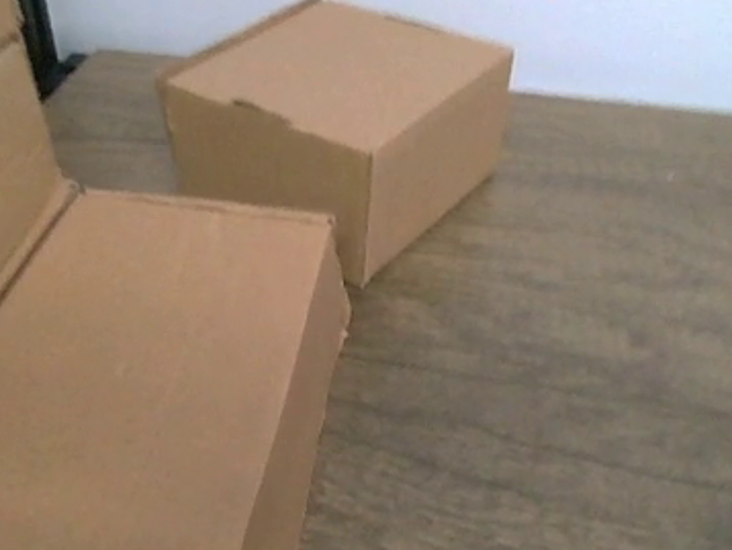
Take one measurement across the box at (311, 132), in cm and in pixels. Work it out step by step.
Actual size: about 14.7 cm
Opposite edges: (160, 92), (482, 179)
Apparent size = sqrt((482 - 160)^2 + (179 - 92)^2) = 334 px
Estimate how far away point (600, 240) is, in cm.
34.7
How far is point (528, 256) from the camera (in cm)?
33.9
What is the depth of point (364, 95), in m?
0.314
